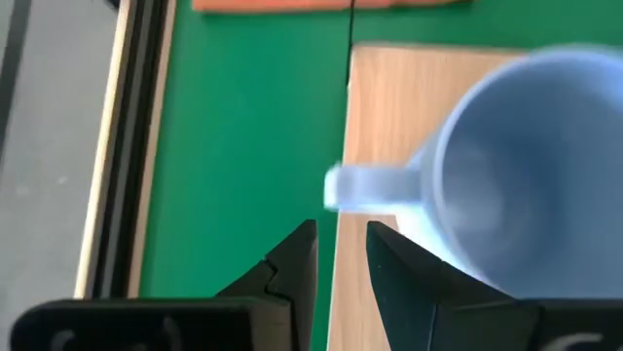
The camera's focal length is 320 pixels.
Measured at the fingertips, my distance to the blue-grey mug at (502, 198) is 0.103 metres.
